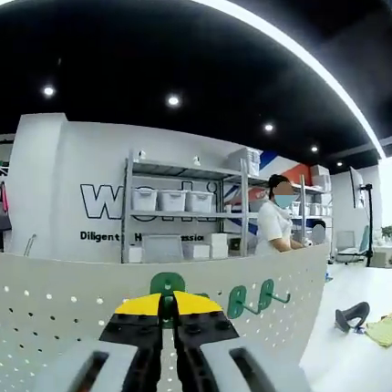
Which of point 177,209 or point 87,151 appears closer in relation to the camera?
point 177,209

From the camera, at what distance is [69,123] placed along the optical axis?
7.284 feet

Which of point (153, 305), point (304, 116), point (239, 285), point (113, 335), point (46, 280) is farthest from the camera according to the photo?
point (304, 116)

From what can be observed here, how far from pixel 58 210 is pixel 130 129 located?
1543 millimetres

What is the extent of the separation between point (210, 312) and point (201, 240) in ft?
9.21

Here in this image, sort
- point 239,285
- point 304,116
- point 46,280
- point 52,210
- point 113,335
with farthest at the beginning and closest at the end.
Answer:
point 304,116, point 52,210, point 239,285, point 46,280, point 113,335

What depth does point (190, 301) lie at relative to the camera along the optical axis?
0.294ft

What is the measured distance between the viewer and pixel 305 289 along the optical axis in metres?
0.27

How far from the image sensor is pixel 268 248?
1435 mm

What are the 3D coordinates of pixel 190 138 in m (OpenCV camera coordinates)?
(-0.063, -0.921, 3.038)

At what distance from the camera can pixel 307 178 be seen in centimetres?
432.8

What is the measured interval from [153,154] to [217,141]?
119.0cm

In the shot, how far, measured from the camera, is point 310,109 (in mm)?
2664

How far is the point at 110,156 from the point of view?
2.44 meters

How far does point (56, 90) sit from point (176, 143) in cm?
206.6

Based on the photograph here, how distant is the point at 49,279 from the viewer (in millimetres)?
126

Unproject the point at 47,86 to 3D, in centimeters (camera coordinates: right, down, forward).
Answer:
(-161.9, -131.7, 145.0)

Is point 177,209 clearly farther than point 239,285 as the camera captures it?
Yes

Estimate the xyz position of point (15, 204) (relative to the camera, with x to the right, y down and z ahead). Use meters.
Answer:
(-2.144, 0.083, 1.564)

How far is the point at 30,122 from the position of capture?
1.74 meters

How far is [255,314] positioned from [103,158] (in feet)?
8.68

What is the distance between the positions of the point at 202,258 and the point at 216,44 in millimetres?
2525

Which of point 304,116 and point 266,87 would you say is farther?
point 304,116
